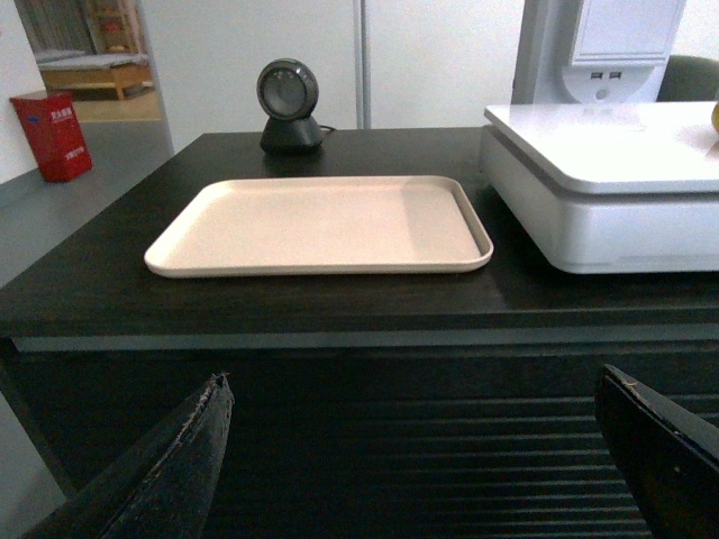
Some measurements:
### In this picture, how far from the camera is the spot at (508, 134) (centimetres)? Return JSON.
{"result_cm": 44.8}

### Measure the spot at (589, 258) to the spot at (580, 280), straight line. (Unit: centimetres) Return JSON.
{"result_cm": 3.5}

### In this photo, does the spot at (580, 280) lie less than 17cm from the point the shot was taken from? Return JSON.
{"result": false}

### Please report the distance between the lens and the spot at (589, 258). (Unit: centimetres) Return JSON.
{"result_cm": 33.2}

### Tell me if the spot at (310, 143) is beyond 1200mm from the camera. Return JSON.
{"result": false}

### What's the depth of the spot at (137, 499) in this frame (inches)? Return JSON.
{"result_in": 2.7}

